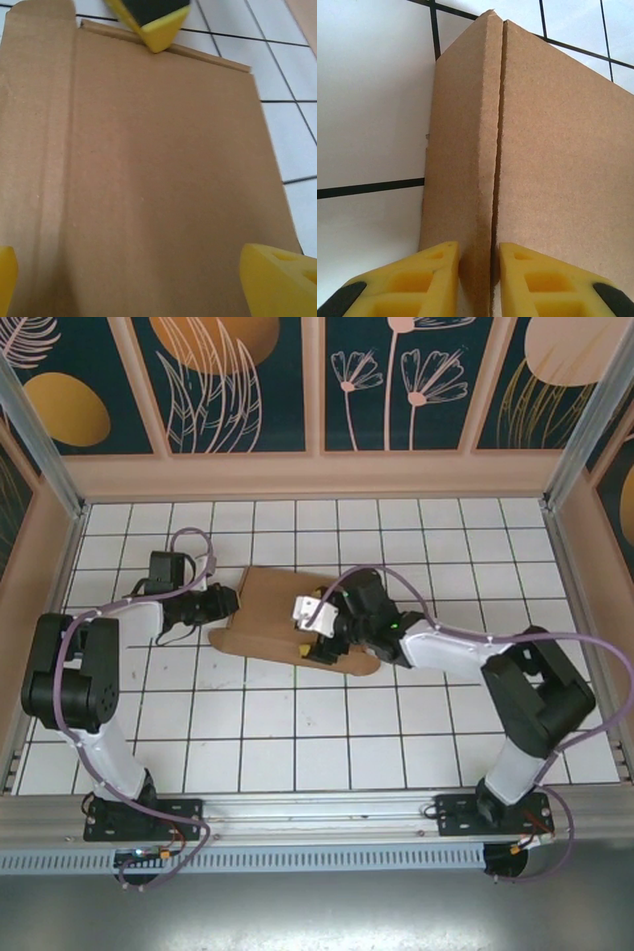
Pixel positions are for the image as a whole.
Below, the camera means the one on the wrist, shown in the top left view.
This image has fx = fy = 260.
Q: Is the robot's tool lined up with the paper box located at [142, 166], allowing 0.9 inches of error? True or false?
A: true
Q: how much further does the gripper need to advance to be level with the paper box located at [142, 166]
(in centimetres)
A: It's 7.7 centimetres.
